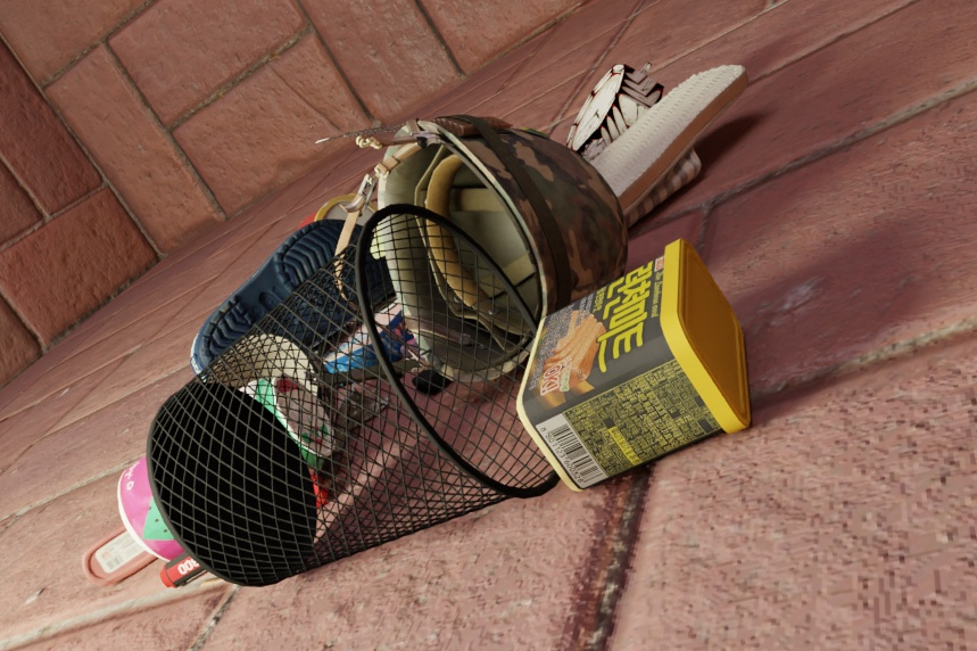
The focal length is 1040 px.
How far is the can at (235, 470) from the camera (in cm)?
82.2
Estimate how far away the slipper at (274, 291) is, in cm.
104.5
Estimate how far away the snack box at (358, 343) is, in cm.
104.6
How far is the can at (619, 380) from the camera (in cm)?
58.8
